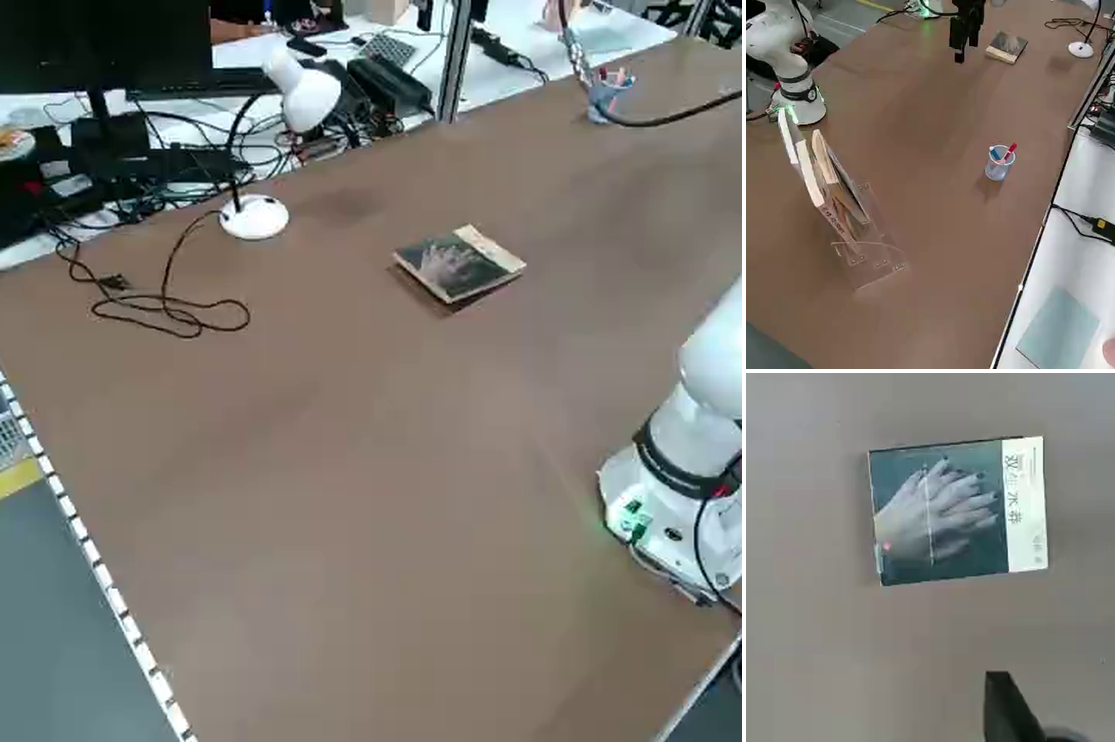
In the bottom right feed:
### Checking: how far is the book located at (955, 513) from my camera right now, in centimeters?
The book located at (955, 513) appears at a camera distance of 57.5 cm.

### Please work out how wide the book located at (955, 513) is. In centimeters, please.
Measured across, the book located at (955, 513) comes to 20.9 cm.

